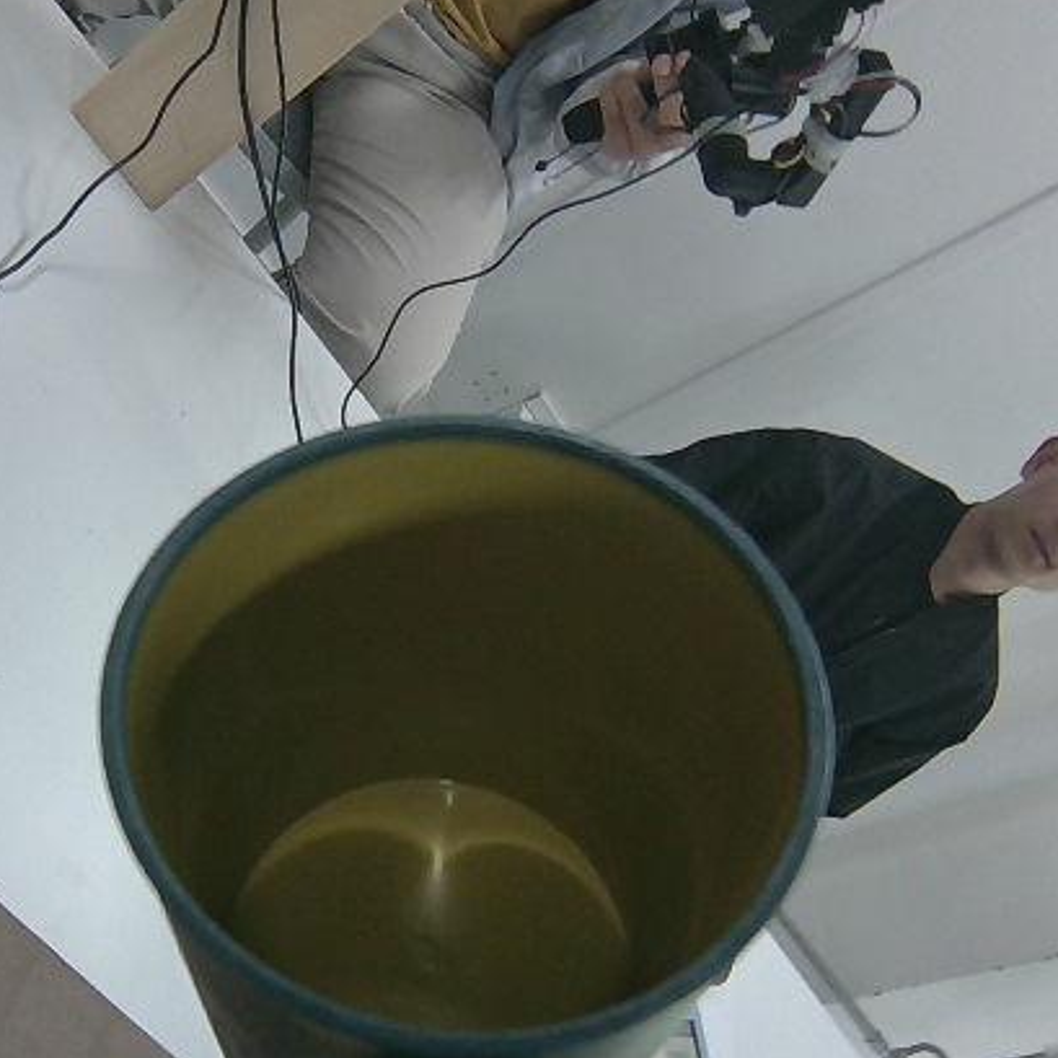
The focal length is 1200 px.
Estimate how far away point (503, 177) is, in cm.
127.3
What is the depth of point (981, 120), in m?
1.913
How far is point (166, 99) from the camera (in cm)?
86.4
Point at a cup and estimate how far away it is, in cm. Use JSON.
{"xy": [469, 725], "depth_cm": 18.5}
